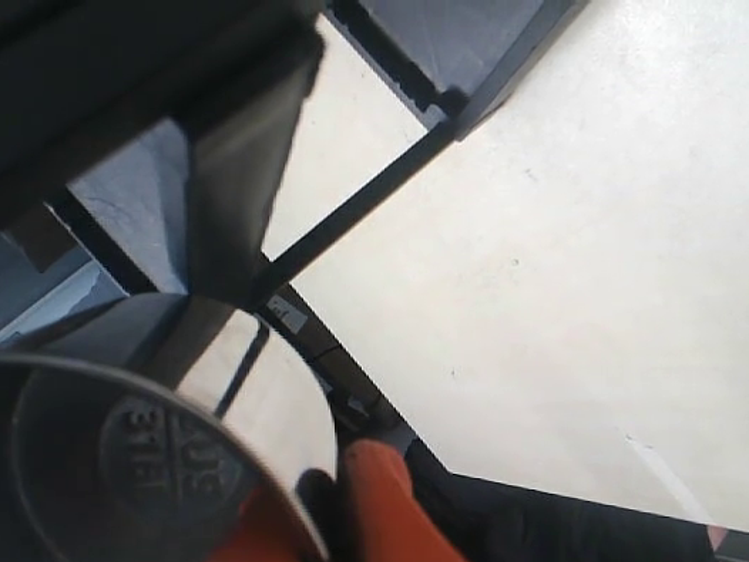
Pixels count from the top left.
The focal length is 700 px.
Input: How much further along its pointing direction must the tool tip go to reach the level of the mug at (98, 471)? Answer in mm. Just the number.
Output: 15
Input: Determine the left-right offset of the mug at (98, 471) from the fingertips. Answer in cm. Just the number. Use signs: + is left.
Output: +4.5
